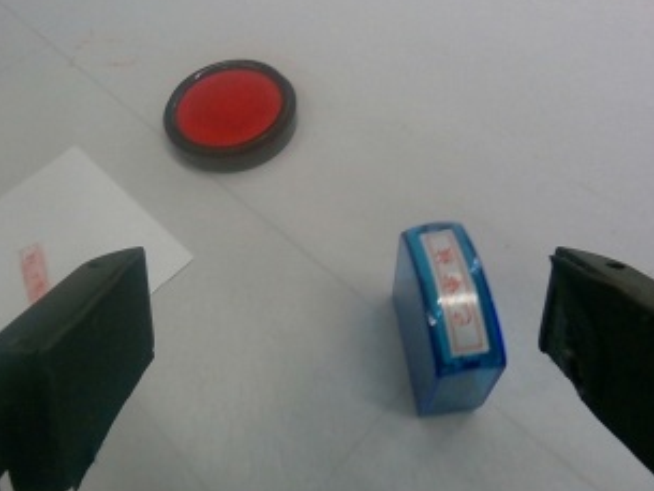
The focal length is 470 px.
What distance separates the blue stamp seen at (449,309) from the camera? ~0.129 meters
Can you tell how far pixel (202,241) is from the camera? ~0.211 meters
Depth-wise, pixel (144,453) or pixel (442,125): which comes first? Pixel (144,453)
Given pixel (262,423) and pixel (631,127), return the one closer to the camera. Pixel (262,423)
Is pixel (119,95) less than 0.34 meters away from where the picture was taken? Yes
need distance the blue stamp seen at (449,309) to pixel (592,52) ~0.209 meters
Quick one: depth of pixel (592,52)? ~0.258 meters
